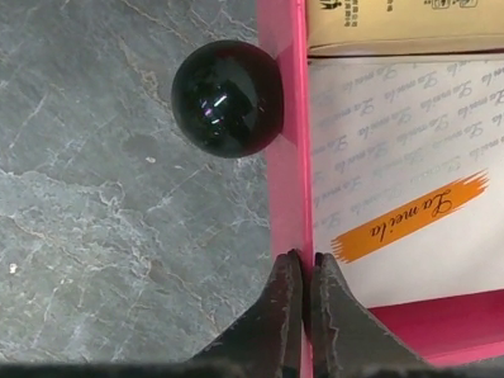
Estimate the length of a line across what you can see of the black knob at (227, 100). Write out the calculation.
Actual size ≈ 2.9 cm
Edges: (227, 41), (227, 156)
Apparent size = 156 − 41 = 115 px
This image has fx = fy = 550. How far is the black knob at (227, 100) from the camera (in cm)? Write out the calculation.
Distance = focal length × actual size / apparent size = 550 × 2.9 / 115 = 13.9 cm
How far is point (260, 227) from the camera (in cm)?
25.7
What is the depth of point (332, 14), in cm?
14.0
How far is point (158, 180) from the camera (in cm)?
23.9
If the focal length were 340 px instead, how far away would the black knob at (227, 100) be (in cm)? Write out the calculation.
Distance = focal length × actual size / apparent size = 340 × 2.9 / 115 = 8.6 cm
